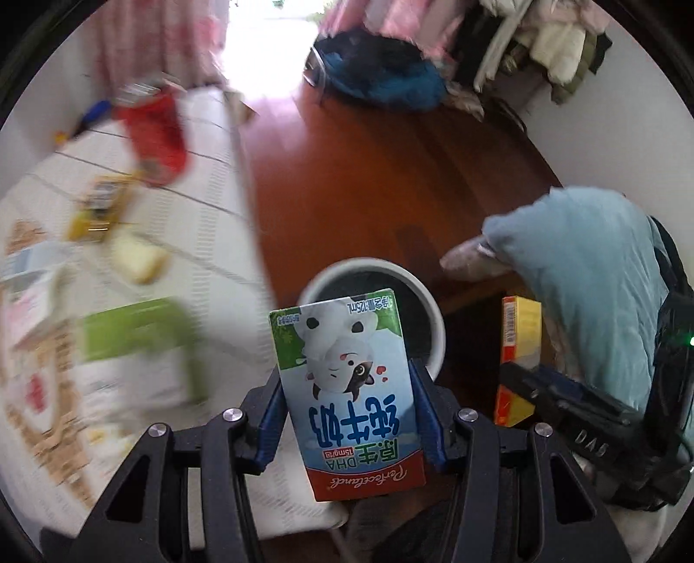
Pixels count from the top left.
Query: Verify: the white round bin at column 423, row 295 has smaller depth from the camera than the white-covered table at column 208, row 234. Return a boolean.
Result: false
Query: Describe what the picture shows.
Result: A wrist or hand-held camera looks down on a black gripper holding a carton with a cartoon cow on it, with a cluttered white-covered table on the left, a round white-rimmed bin on a reddish-brown floor, and clothes in the background.
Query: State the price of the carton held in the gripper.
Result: Can't tell from the photo.
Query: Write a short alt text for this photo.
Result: A black gripper holds an upside-down carton in a cluttered room beside a table.
